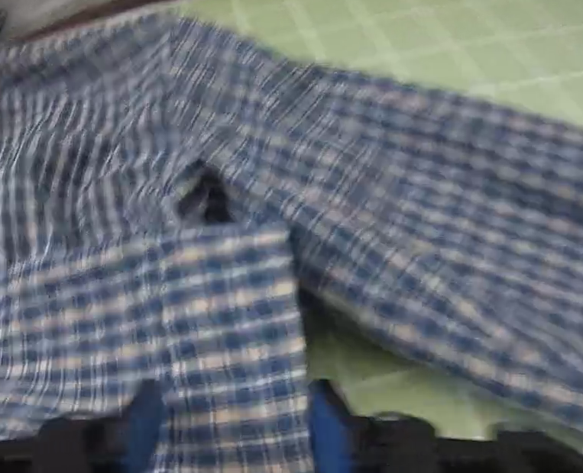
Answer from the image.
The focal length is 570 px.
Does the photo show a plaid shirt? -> yes
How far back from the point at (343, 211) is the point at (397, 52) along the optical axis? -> about 11 cm
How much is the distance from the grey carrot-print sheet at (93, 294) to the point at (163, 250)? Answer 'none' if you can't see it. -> none
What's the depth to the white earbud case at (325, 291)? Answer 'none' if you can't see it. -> none
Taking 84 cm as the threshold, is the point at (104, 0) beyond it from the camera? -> no
